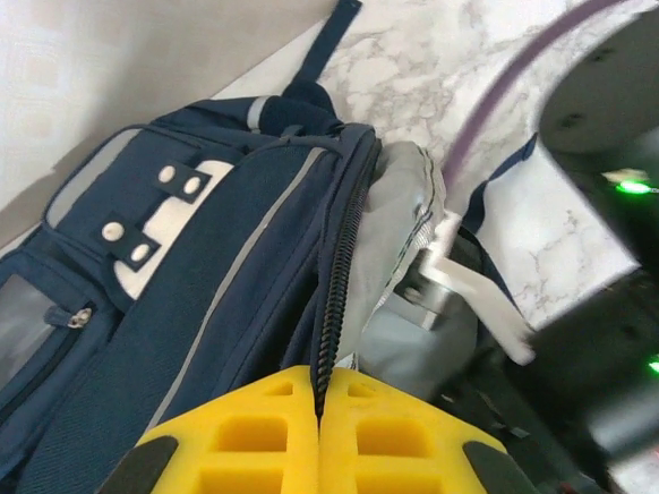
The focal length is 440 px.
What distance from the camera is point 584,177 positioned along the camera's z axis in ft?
0.394

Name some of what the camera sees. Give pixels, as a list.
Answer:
- backpack (170,301)

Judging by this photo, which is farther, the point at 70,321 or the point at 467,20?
the point at 467,20

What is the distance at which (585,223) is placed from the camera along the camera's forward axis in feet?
1.242

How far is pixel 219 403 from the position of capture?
73 mm

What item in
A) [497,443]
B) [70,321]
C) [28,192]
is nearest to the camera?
[497,443]

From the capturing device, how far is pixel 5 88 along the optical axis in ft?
1.088

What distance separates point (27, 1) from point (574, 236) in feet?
1.486

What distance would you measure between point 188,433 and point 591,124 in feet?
0.402

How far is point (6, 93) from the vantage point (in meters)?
0.335

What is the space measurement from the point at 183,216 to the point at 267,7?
25.4 cm

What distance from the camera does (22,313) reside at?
325 millimetres

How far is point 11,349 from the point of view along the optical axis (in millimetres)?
314

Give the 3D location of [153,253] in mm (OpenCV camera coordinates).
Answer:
(-131, 5, 324)

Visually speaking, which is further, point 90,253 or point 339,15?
point 339,15

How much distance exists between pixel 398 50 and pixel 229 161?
25.3 centimetres

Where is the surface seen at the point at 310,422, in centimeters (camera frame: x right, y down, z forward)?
(-0.3, 2.7, 6.9)

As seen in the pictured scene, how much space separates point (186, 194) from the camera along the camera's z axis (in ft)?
1.112
